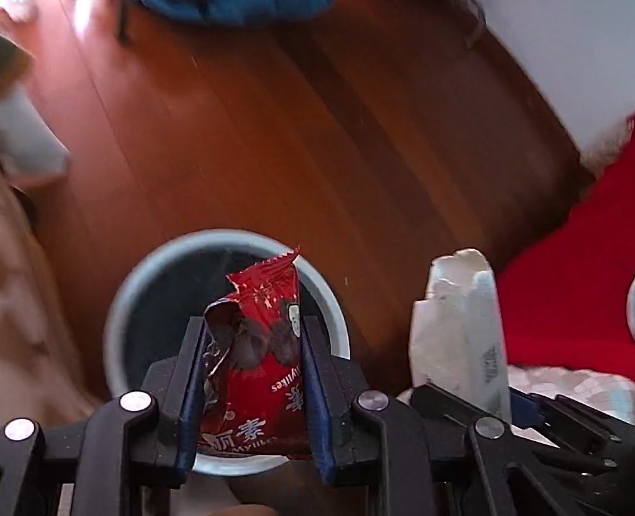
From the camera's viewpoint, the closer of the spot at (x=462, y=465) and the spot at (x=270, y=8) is the spot at (x=462, y=465).
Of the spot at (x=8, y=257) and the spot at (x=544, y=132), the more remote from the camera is the spot at (x=544, y=132).
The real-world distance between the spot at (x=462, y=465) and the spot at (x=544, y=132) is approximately 175.1 centimetres.
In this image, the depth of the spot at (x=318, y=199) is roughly 79.8 centimetres.
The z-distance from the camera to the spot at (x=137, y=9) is 76.9 centimetres.
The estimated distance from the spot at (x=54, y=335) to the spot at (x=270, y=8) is 86.5 centimetres.
